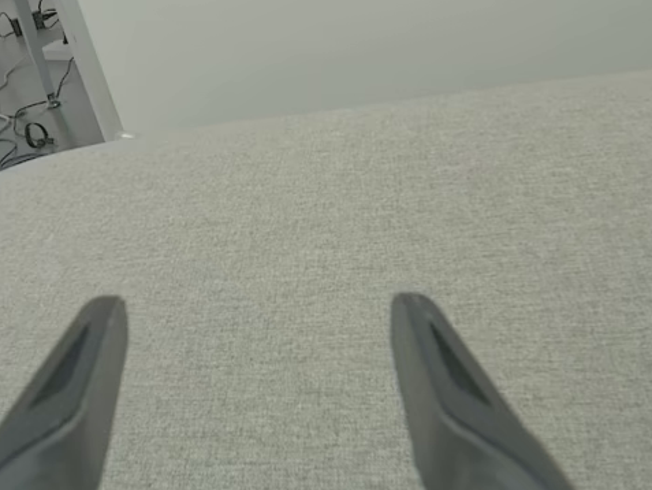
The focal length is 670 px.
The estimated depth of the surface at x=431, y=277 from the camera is 28.6 cm.
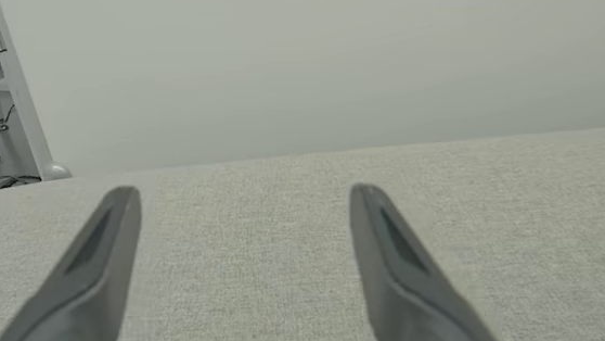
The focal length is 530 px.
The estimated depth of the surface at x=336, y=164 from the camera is 45.8 cm.
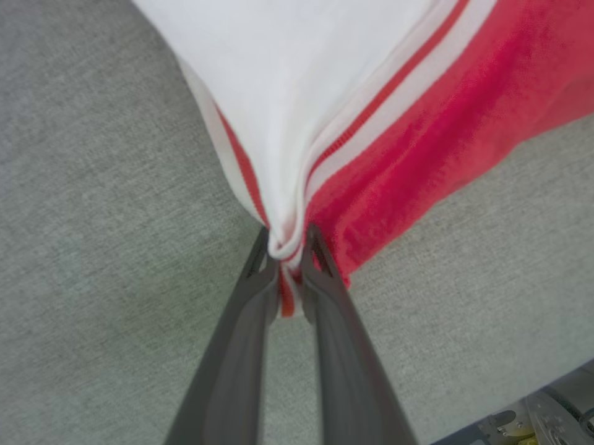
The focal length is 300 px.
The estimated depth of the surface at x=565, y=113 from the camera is 10.4 cm.
